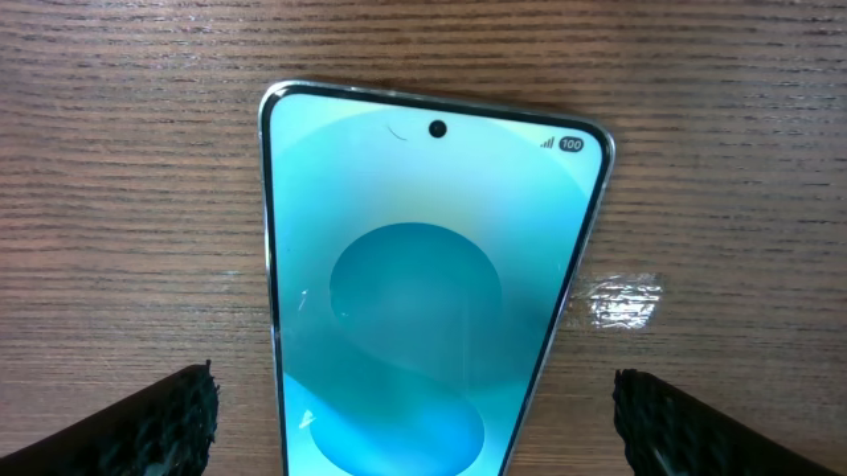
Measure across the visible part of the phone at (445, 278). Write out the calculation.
Actual size ~ 7.4 cm
Edges: (267, 278), (571, 278)
Size in the image = 571 - 267 = 304 px
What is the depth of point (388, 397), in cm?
12.2
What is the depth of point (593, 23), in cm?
8.2
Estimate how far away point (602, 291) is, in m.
0.110
